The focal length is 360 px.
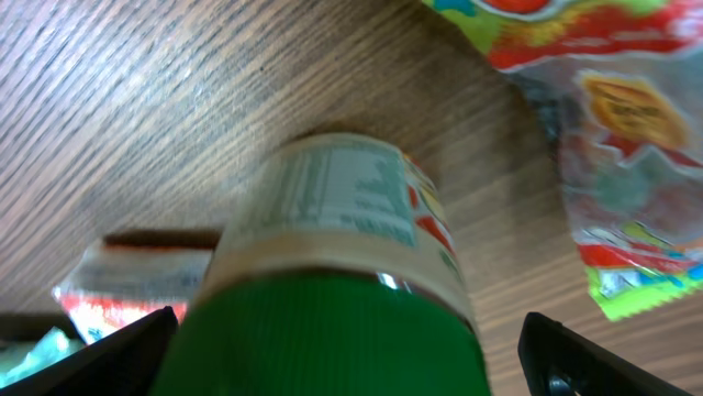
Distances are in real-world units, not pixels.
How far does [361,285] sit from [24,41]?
12.0 centimetres

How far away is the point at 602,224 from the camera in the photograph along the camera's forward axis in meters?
0.103

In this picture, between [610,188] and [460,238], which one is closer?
[610,188]

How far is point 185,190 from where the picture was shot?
0.424 ft

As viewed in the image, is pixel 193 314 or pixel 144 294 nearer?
pixel 193 314

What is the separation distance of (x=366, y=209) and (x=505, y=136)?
62mm

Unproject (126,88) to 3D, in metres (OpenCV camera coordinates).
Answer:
(-0.068, -0.033, 0.109)

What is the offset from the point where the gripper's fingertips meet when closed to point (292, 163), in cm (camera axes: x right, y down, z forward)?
(-1.5, -4.4, 0.3)

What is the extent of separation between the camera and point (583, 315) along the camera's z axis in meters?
0.157

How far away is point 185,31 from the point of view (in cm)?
9.9

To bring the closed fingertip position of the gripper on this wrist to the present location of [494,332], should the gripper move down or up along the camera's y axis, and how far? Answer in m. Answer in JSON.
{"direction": "down", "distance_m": 0.029}

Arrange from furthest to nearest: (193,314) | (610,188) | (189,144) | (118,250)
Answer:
(118,250)
(189,144)
(610,188)
(193,314)

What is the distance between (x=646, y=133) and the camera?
76mm

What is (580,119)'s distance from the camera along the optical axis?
91 millimetres

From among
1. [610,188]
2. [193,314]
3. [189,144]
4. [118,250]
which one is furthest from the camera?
[118,250]

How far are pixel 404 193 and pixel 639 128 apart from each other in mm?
52

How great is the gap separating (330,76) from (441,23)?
3.3 cm

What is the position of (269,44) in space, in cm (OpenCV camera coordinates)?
(-2.2, -4.3, 10.0)

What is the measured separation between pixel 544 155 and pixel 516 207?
0.069ft

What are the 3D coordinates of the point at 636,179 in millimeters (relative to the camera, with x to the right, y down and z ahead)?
(72, -4, 88)

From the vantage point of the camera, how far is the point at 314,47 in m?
0.100

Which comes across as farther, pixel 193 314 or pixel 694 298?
pixel 694 298

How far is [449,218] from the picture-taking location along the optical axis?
0.131 m

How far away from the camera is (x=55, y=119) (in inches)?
4.56

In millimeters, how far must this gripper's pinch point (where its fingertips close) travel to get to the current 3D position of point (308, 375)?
48

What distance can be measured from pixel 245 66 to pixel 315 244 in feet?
0.211

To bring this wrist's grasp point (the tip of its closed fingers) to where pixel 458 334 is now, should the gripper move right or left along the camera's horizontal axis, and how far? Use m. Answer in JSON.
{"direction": "right", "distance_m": 0.020}
